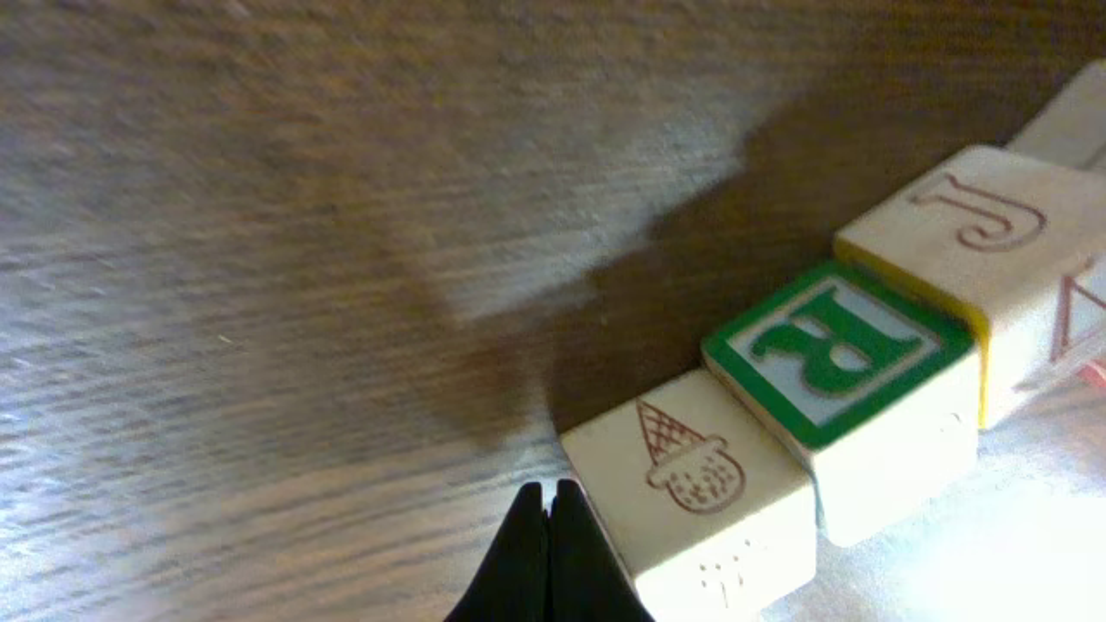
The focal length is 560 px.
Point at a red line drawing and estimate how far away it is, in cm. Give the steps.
Position in the image: (697, 472)
Endpoints: (646, 447), (742, 492)
Span in pixels = √((742 - 646)² + (492 - 447)²) = 106 px
Physical span ≈ 1.6 cm
Depth = focal length × physical span / span in pixels = 560 × 1.6 / 106 = 8.5 cm
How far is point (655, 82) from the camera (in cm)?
7.4
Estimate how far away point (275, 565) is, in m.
0.094
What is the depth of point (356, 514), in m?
0.094
